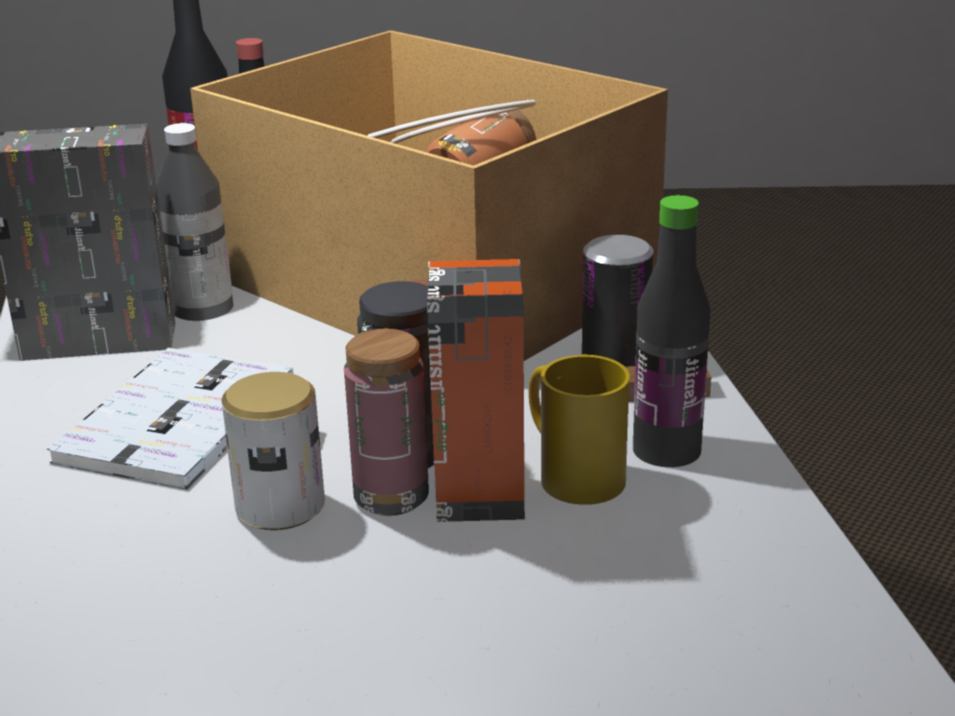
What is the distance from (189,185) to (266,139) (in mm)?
90

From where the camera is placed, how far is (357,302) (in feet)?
4.525

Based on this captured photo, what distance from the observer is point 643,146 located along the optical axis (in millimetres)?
1392

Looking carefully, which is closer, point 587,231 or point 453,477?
point 453,477

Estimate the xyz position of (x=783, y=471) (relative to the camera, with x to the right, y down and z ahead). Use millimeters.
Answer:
(261, 96, 1158)

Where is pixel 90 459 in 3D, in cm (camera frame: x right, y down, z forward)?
(-33.5, 8.8, 117.9)

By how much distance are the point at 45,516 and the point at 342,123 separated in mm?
667

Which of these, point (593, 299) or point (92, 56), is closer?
point (593, 299)

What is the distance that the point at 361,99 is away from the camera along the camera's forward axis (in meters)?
1.624

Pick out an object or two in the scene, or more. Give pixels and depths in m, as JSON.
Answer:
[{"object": "bottle", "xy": [671, 345], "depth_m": 1.113}, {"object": "box", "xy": [83, 242], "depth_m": 1.320}]

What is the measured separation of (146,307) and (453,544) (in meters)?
0.466

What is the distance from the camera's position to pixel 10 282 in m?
1.329

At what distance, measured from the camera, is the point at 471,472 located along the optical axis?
108.0 centimetres

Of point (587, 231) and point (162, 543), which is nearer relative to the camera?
point (162, 543)

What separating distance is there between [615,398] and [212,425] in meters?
0.375

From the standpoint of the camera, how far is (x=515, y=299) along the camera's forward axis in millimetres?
1010

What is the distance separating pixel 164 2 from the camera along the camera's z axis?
3900 millimetres

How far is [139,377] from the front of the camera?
130.3 cm
